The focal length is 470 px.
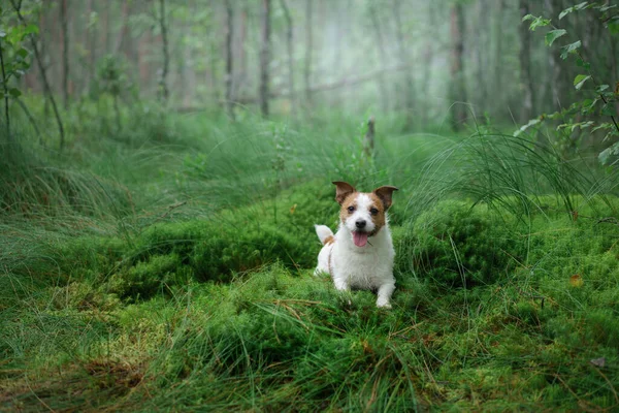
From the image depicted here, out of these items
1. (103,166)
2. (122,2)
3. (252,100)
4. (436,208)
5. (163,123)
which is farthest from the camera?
(122,2)

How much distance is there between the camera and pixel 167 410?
2.49 metres

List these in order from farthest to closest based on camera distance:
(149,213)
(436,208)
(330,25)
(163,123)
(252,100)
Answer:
1. (330,25)
2. (252,100)
3. (163,123)
4. (149,213)
5. (436,208)

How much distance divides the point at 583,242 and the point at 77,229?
450cm

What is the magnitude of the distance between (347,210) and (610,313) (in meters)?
1.88

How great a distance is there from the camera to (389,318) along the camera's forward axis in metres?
3.33

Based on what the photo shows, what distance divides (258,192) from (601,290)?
3675 mm

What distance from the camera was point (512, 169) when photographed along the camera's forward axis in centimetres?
416

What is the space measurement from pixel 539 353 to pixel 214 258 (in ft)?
8.98

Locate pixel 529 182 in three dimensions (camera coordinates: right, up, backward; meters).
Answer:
(2.18, 0.24, -4.59)

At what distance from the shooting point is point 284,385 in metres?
2.75

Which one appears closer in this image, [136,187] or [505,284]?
[505,284]

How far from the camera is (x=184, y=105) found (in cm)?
1582

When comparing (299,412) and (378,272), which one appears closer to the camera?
(299,412)

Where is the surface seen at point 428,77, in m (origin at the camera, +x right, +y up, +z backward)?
(3.76, 4.05, -14.67)

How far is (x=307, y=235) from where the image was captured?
4887mm

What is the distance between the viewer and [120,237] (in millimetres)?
4430

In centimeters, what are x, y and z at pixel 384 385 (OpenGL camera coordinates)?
(43, -103, -269)

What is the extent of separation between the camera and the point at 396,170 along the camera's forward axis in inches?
221

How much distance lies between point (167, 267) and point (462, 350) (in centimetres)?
258

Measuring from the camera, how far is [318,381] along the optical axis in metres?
2.78

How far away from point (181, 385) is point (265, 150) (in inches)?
164

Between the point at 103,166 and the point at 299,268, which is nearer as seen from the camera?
the point at 299,268
